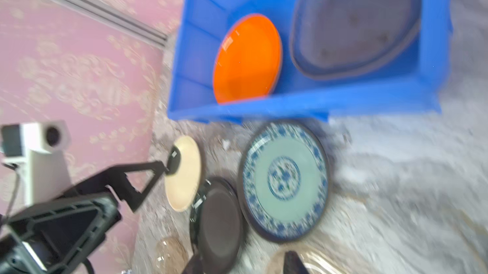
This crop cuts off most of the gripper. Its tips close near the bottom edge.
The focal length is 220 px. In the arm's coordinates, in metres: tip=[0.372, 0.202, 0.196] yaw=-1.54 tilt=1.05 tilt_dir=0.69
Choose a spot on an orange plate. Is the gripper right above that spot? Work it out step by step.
Orange plate: at (248, 62)
Where the gripper would land: (380, 237)
Error right in the picture ≈ -0.148 m
Error up in the picture ≈ 0.242 m
Picture right, in the arm's axes = (cos(yaw), sin(yaw)) = (cos(-1.54), sin(-1.54)) = (0.031, -1.000)
Picture up, in the arm's axes = (-sin(yaw), cos(yaw)) = (1.000, 0.031)
Move = error right × picture right + error up × picture up = -0.148 × (0.031, -1.000) + 0.242 × (1.000, 0.031) = (0.237, 0.156) m
New position = tip + move = (0.372, 0.202) + (0.237, 0.156) = (0.609, 0.358) m
Length of the move = √(0.237² + 0.156²) = 0.284 m
Lined up (within 0.02 m)? 0.284 ≥ 0.02, so no
